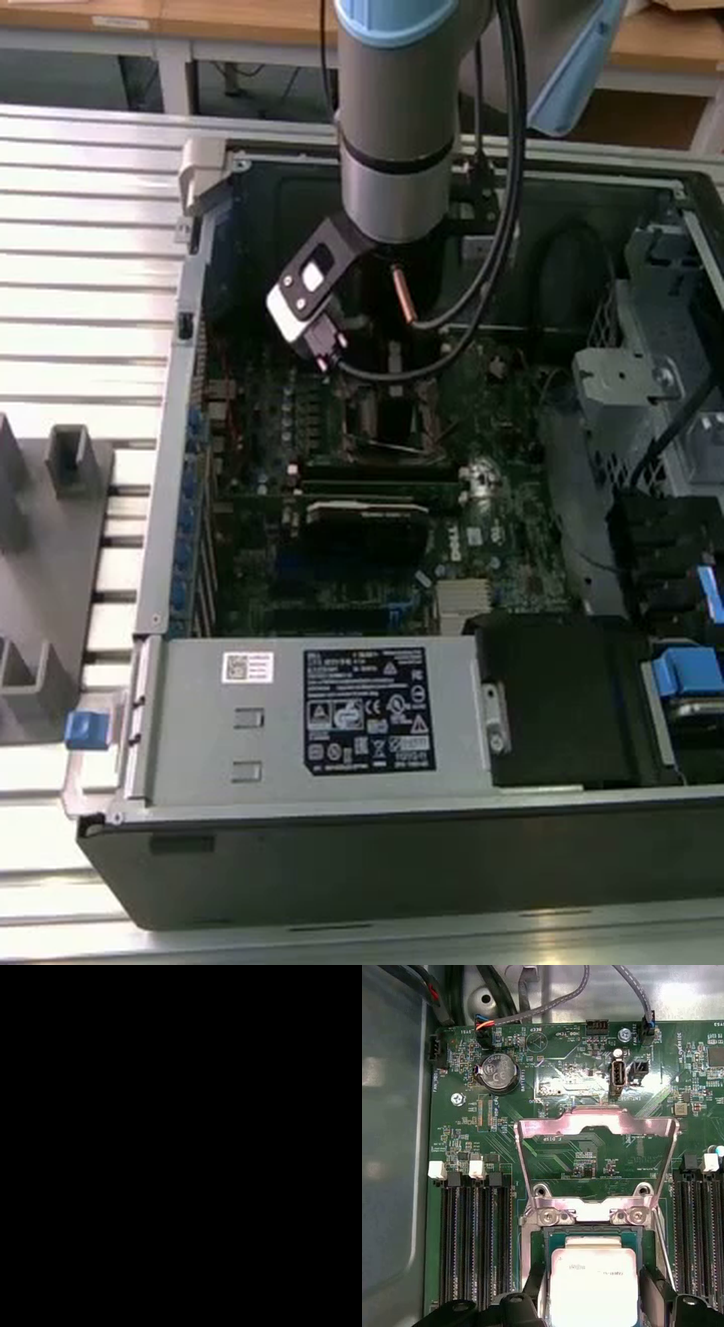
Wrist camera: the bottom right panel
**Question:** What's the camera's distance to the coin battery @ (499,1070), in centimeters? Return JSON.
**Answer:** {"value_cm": 16.3}

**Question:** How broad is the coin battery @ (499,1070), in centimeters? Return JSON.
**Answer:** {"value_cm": 2.1}

